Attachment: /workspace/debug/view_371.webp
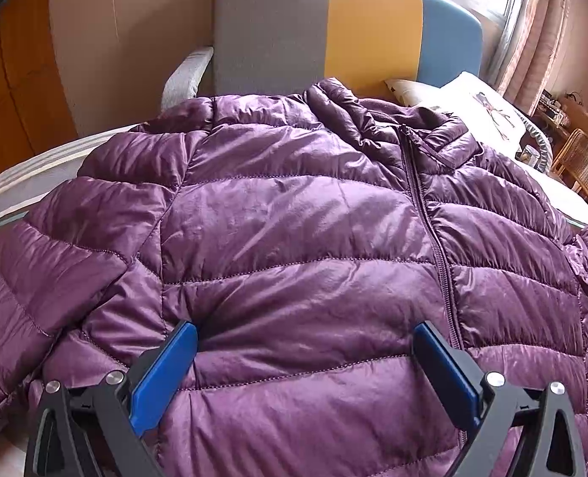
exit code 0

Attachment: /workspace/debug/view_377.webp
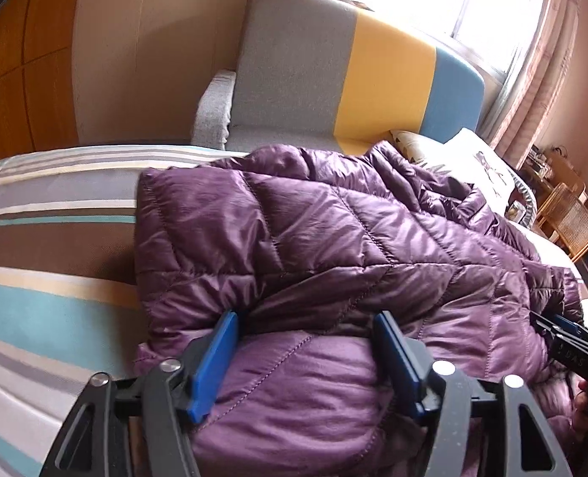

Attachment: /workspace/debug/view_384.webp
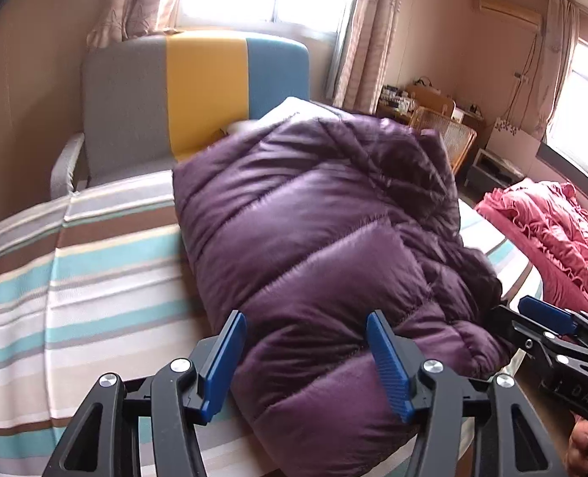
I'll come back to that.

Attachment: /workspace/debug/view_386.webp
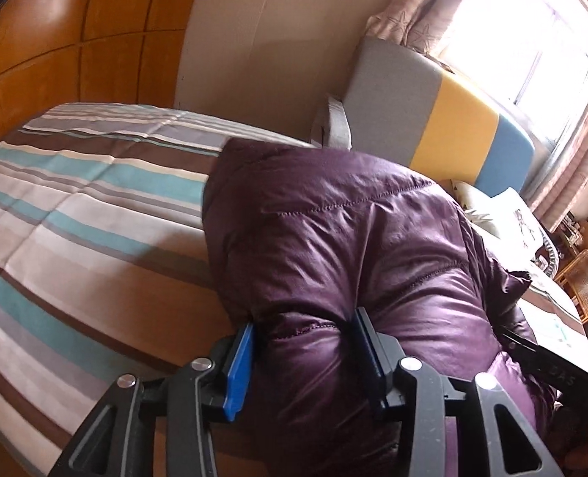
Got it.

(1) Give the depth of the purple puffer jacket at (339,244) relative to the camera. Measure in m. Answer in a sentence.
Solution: It's roughly 0.118 m from the lens.
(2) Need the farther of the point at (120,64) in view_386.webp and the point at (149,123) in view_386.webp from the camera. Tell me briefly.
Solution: Looks like the point at (120,64) in view_386.webp.
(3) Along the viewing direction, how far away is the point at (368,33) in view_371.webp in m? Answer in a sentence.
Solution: The point at (368,33) in view_371.webp sits about 0.674 m away.
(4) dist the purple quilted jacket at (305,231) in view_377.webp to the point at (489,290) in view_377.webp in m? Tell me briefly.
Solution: Looks like 0.130 m.
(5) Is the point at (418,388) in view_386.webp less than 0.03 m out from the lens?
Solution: No
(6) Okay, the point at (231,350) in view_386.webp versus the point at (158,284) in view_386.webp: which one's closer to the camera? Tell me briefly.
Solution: Should be the point at (231,350) in view_386.webp.
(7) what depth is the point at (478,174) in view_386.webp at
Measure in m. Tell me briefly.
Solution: Roughly 1.019 m from the viewpoint.
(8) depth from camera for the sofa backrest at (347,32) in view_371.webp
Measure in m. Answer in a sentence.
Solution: I'd say 0.671 m.
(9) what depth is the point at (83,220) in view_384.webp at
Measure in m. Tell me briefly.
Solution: Depth: 0.288 m.
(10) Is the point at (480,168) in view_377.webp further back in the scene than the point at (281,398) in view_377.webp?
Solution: Yes
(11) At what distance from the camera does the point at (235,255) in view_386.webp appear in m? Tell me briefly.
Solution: About 0.127 m from the camera.
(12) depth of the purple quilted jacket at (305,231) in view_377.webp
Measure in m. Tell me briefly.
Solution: Approximately 0.128 m.
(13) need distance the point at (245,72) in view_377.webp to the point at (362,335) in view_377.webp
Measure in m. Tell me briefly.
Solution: 0.883 m
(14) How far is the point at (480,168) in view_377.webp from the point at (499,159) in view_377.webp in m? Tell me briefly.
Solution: Around 0.254 m, point to point.
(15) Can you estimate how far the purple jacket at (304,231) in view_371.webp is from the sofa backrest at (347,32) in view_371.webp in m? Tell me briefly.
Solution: 0.898 m or so.
